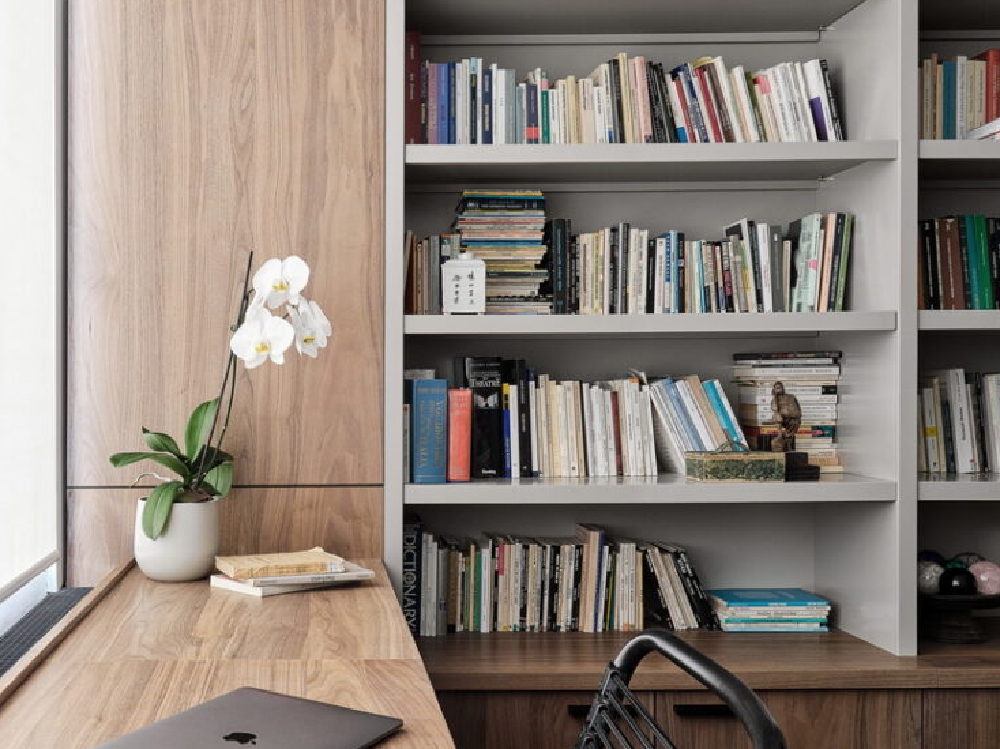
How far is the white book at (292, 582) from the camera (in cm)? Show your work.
Edge pixels: (210, 586), (373, 572)
True size: about 31.7 cm
Size in the image = sqrt((373 - 210)^2 + (586 - 572)^2) = 164 px
Focal length: about 1080 px
Distance = focal length * true size / size in the image = 1080 * 31.7 / 164 = 208.8 cm
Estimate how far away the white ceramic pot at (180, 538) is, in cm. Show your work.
Edge pixels: (133, 540), (219, 540)
True size: about 17.2 cm
Size in the image = 219 - 133 = 86 px
Distance = focal length * true size / size in the image = 1080 * 17.2 / 86 = 216.0 cm
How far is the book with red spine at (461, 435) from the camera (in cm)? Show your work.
Edge pixels: (460, 388), (459, 482)
True size: about 21.1 cm
Size in the image = sqrt((460 - 459)^2 + (482 - 388)^2) = 94 px
Distance = focal length * true size / size in the image = 1080 * 21.1 / 94 = 242.4 cm
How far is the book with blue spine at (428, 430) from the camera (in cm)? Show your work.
Edge pixels: (429, 377), (427, 483)
True size: about 23.7 cm
Size in the image = sqrt((429 - 427)^2 + (483 - 377)^2) = 106 px
Distance = focal length * true size / size in the image = 1080 * 23.7 / 106 = 241.5 cm
